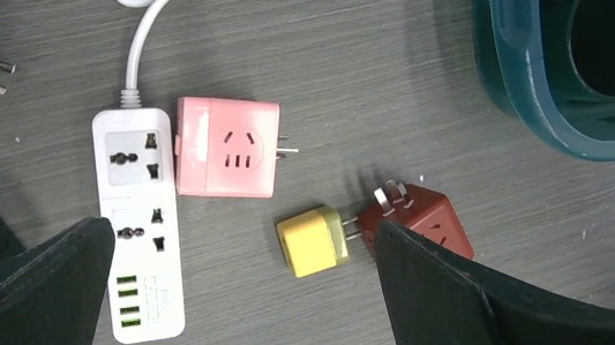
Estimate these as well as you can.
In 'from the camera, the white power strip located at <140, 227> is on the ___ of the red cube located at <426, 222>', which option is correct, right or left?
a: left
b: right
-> a
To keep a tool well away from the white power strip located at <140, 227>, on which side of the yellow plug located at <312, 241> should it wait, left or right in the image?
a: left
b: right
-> b
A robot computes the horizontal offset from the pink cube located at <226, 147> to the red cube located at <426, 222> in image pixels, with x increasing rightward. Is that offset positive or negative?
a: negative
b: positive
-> b
